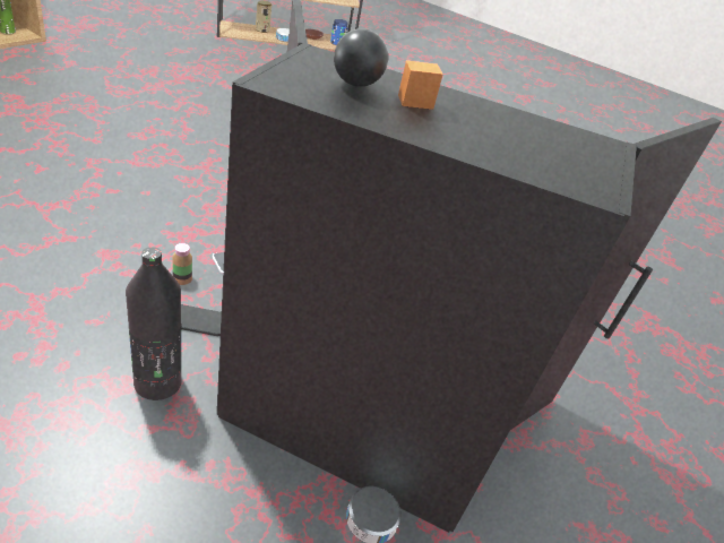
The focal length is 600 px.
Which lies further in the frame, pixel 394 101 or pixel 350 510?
pixel 350 510

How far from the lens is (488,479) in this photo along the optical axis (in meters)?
1.087

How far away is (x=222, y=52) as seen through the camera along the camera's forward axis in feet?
8.021

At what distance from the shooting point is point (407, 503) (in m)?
0.994

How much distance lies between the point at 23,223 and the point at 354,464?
0.995 metres

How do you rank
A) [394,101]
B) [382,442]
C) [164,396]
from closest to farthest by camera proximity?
[394,101], [382,442], [164,396]

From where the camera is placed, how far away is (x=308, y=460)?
40.90 inches

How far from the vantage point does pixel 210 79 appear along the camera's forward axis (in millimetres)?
2216

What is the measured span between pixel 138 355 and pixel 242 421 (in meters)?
0.216

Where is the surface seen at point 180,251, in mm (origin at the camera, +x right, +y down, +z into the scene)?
(-395, -43, 1276)

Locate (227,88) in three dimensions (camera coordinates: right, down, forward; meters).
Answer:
(-0.496, -0.675, 2.180)

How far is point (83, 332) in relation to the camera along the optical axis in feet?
3.831

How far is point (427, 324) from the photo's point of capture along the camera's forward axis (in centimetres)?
77.2

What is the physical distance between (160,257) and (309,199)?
0.318 meters

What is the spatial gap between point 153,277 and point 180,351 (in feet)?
0.609

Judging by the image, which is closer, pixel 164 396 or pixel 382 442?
pixel 382 442

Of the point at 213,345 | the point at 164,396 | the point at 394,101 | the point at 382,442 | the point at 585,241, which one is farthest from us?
the point at 213,345

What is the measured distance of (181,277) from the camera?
1313 millimetres

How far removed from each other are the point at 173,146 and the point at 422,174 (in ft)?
4.358

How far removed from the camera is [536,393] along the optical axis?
1.135 meters

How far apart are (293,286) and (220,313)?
19.44 inches

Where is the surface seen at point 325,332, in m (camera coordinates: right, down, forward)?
(-0.053, 0.086, 0.850)
